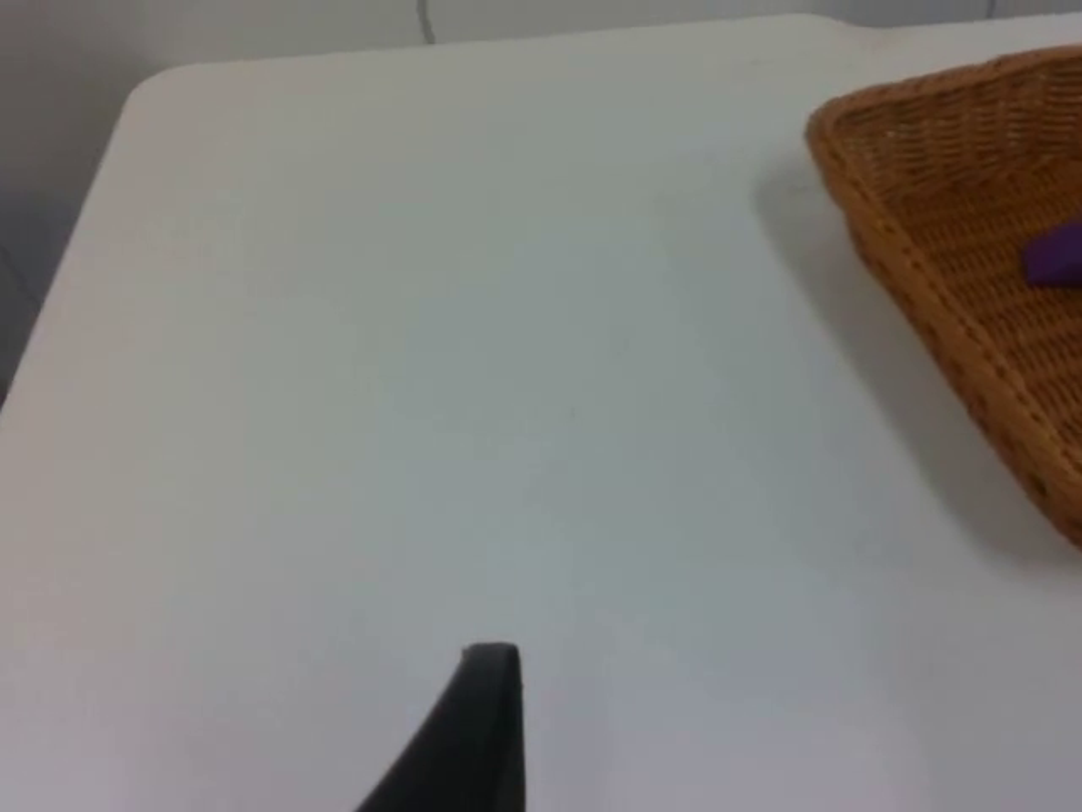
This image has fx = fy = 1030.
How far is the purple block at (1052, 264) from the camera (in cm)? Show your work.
True span ≈ 3.0 cm
Endpoints: (1052, 230), (1052, 285)
Span in pixels = 285 - 230 = 55 px
Distance from the camera = focal length · true span / span in pixels = 1030 · 3.0 / 55 = 56.2 cm
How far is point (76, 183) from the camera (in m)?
0.827
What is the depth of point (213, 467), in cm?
50.1
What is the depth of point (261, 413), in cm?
52.3
